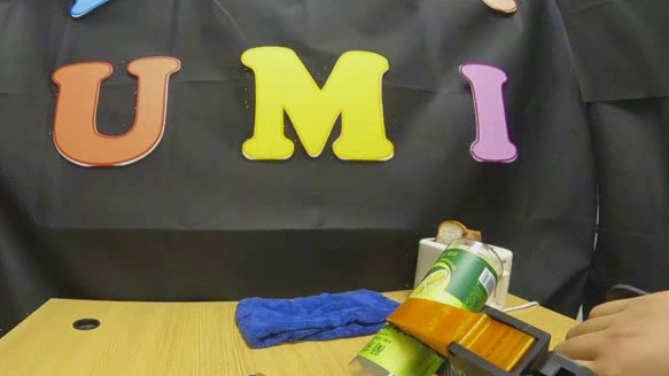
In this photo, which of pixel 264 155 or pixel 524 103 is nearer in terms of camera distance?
pixel 264 155

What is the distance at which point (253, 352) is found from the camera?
47.3 cm

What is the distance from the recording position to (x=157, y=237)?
645 mm

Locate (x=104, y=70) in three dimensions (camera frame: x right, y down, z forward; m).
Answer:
(-0.488, -0.323, 0.670)

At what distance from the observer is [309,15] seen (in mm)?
804

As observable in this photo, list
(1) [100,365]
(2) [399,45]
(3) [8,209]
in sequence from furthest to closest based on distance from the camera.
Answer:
(2) [399,45] → (3) [8,209] → (1) [100,365]

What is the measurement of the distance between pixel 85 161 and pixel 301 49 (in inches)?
21.56

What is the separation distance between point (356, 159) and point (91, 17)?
76.1 cm

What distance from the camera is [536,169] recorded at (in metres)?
0.90

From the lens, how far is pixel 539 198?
89.5cm

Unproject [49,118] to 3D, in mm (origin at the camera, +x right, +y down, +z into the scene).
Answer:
(-604, -200, 615)

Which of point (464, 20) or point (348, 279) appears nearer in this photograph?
point (348, 279)

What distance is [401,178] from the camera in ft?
2.61

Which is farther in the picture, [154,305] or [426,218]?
[426,218]

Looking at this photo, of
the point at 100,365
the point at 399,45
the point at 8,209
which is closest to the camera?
the point at 100,365

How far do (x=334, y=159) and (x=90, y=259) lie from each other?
55.9cm

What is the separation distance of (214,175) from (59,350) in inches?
18.34

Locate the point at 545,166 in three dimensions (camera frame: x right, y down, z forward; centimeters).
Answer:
(60.2, -8.5, 90.9)

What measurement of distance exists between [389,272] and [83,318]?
0.63m

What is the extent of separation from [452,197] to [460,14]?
0.61 meters

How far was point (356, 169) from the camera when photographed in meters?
0.77

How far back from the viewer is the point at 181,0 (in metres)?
0.74

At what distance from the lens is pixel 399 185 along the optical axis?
2.598ft
